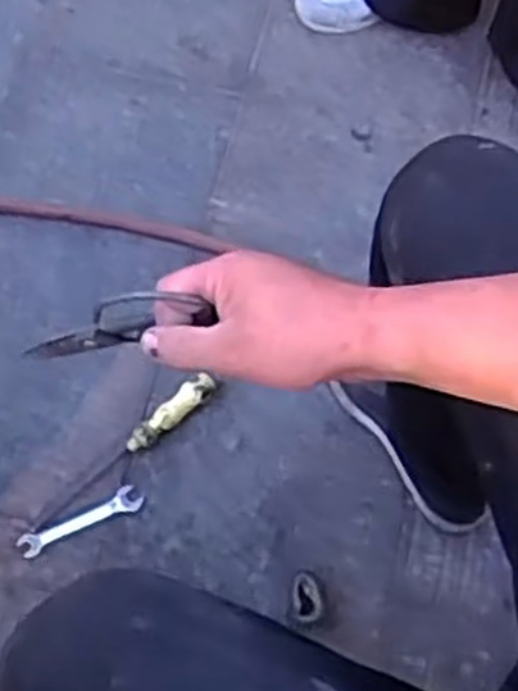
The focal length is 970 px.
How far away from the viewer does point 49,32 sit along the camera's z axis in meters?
1.367

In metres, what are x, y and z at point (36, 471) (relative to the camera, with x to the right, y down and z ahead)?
(-0.250, 0.140, 1.086)

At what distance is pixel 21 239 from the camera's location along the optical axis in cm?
121.4

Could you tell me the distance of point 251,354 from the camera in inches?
21.23

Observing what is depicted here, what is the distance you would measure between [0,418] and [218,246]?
0.331 m

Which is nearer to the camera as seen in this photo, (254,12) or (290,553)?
(290,553)

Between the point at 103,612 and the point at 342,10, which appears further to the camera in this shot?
the point at 342,10

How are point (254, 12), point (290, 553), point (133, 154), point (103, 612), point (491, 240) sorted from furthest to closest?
point (254, 12)
point (133, 154)
point (290, 553)
point (491, 240)
point (103, 612)

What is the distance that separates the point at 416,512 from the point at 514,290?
1.894 feet

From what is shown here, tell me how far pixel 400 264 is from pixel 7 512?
2.052 ft

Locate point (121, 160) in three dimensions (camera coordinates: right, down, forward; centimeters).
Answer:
(-17.8, -23.9, 124.5)

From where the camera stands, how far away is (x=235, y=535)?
42.00 inches

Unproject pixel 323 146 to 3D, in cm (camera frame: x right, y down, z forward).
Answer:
(8.4, -26.2, 128.0)

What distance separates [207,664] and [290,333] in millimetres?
177

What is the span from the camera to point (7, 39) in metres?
1.353

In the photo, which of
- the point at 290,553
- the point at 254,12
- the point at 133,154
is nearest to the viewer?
the point at 290,553

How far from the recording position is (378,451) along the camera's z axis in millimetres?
1092

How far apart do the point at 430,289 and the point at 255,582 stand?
0.588m

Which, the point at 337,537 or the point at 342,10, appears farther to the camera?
the point at 342,10

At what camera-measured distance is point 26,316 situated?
1.199m

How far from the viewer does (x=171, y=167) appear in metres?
1.243

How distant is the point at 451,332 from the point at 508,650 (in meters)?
0.616

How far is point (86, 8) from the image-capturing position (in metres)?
1.402
